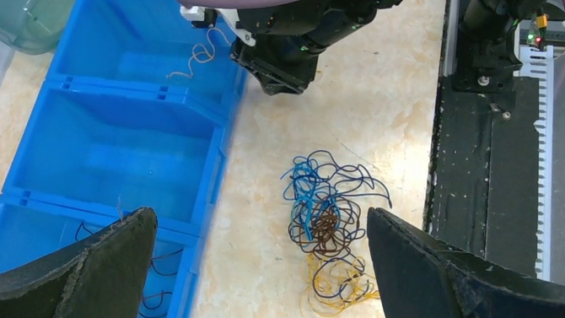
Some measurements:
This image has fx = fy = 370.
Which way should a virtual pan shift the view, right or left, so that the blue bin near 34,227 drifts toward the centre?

left

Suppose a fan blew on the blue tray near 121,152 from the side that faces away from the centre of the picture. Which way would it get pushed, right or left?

right

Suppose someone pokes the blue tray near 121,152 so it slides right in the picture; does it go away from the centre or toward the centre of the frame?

toward the centre

